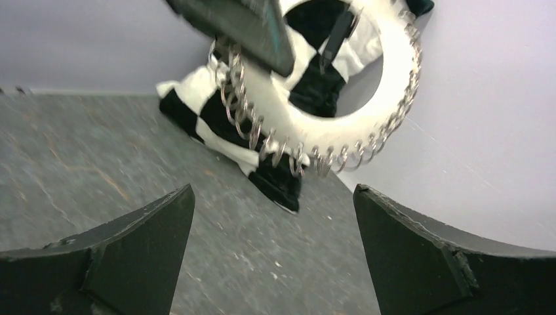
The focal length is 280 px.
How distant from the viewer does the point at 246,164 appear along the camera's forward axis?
2.002 ft

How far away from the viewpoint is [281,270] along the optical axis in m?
0.488

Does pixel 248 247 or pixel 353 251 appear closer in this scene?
pixel 248 247

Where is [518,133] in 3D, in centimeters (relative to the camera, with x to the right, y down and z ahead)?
(47.1, -4.9, 54.7)

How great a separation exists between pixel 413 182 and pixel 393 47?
56.3 cm

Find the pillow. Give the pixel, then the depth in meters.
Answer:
(216,111), 0.571 meters

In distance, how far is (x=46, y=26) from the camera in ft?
1.795

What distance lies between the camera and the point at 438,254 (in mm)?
73

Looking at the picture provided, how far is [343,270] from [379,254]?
48.0cm

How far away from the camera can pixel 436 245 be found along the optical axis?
0.074 meters

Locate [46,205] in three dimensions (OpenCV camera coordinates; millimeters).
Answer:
(-324, 66, 396)

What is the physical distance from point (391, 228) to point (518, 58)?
0.642 m

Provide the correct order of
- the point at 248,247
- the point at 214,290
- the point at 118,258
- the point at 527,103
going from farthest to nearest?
the point at 527,103
the point at 248,247
the point at 214,290
the point at 118,258

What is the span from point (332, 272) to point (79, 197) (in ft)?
1.470

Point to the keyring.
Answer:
[295,154]

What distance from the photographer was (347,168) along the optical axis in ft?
2.670

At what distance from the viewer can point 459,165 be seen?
0.621m

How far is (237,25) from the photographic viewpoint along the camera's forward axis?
175 millimetres

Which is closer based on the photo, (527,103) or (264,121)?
(264,121)
